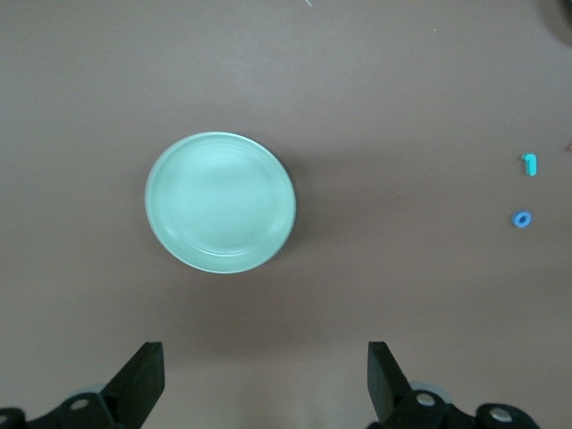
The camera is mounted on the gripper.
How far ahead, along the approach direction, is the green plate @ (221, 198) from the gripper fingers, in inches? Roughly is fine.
Along where the gripper points, the separation between its tips and the green plate @ (221, 198) is 13 inches.
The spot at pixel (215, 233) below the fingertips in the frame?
No.
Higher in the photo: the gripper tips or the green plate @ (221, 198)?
The green plate @ (221, 198) is higher in the photo.
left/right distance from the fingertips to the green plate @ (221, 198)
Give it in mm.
The left-right offset of the green plate @ (221, 198) with respect to the end effector is 85 millimetres left.
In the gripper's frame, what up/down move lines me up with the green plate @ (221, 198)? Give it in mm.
The TCP, moving up or down in the gripper frame to center on the green plate @ (221, 198), needs to go 61 millimetres up.
